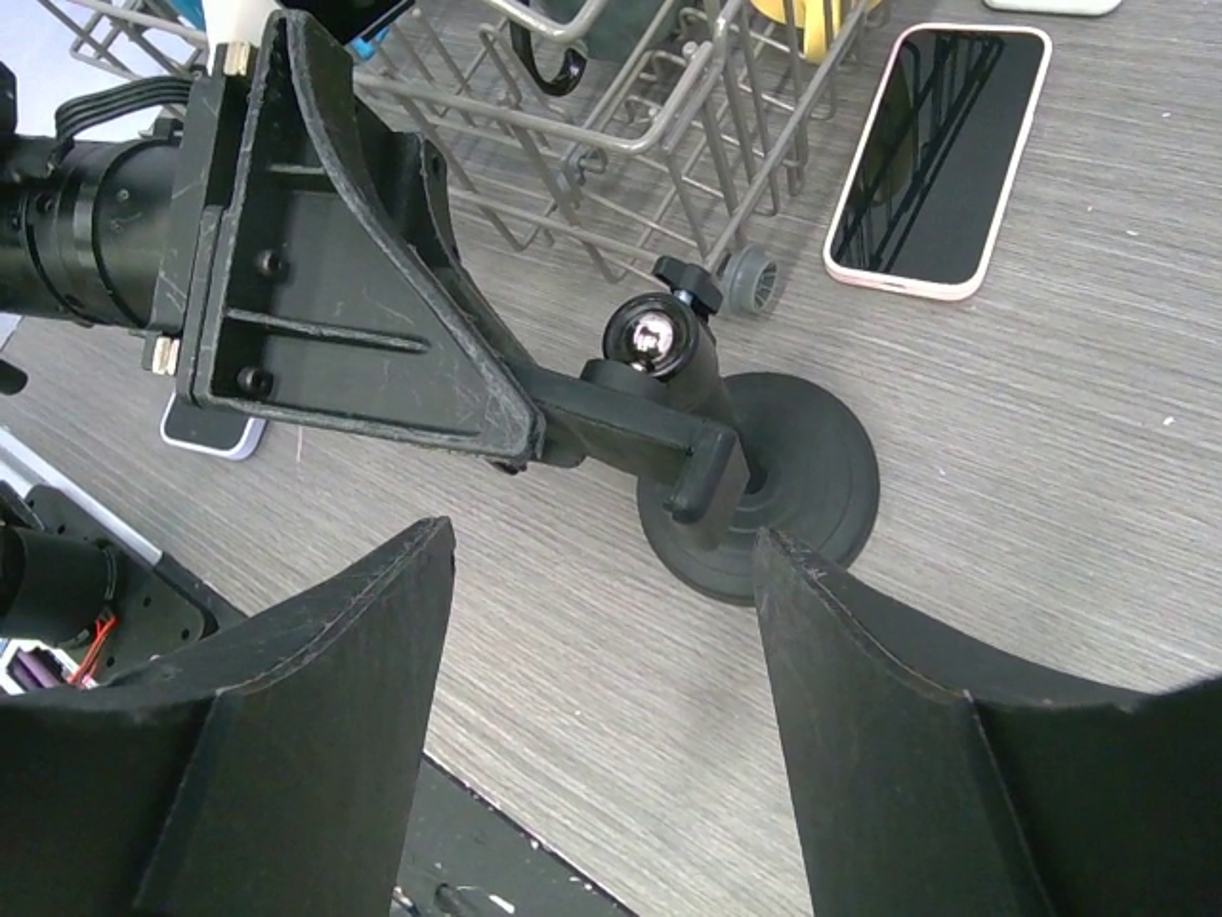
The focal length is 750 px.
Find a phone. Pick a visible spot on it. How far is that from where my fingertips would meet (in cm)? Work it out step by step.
Where the fingertips would meet: pixel (599, 548), depth ≈ 14.9 cm
Phone: pixel (948, 125), depth ≈ 37.0 cm
Ahead = object depth − fingertip depth = 37.0 − 14.9 = 22.1 cm
Right of the fingertips ≈ 17.0 cm
Down from the fingertips ≈ -18.4 cm
Straight-line distance = √(ahead² + right² + down²) = √(22.1² + 17.0² + (-18.4)²) = 33.4 cm
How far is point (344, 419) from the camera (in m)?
0.184
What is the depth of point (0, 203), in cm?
20.8
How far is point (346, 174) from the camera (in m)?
0.180
